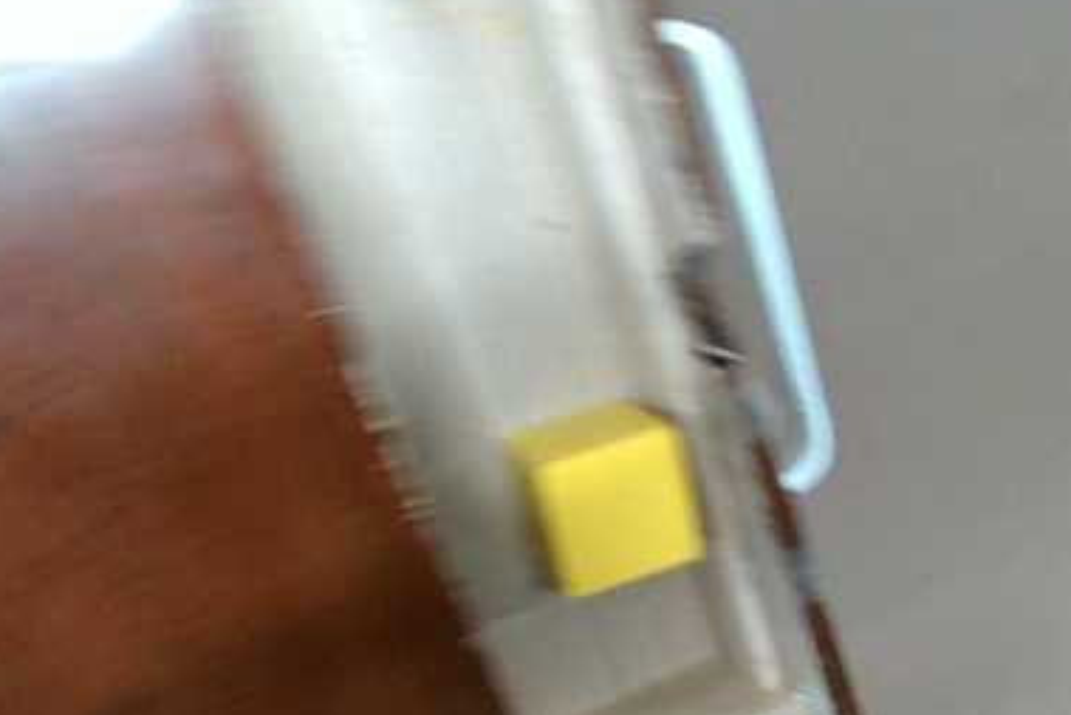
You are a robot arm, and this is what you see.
If you pan a magnifier downward starting at the photo's top edge, which of the yellow block at (606, 470) or the handle does it pass over first? the handle
Pushed sideways the short way to the frame's border, which border does the handle hit, right or left? right
